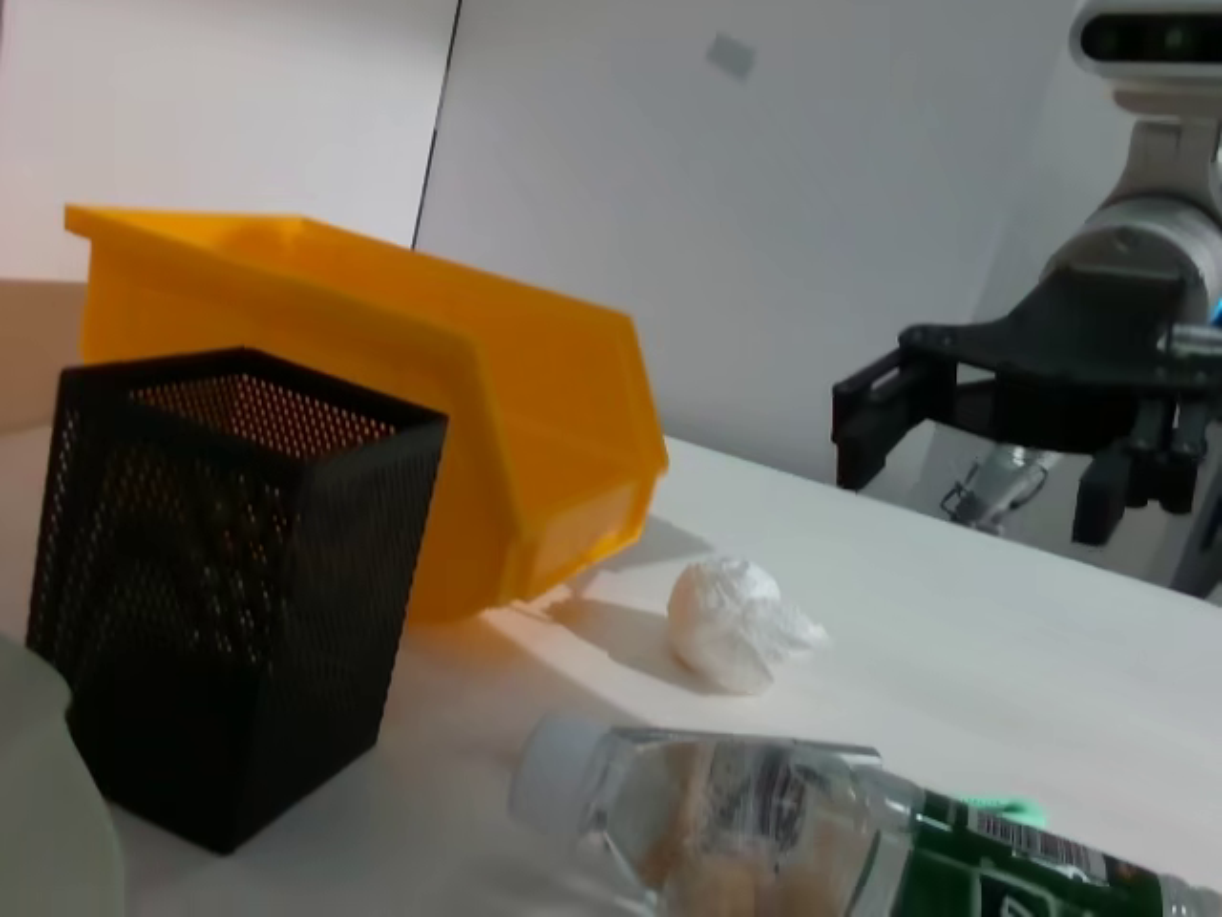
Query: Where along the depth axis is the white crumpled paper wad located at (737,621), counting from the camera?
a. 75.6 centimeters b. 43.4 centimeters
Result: b.
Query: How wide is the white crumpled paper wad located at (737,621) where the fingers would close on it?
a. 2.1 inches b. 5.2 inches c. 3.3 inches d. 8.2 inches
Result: a.
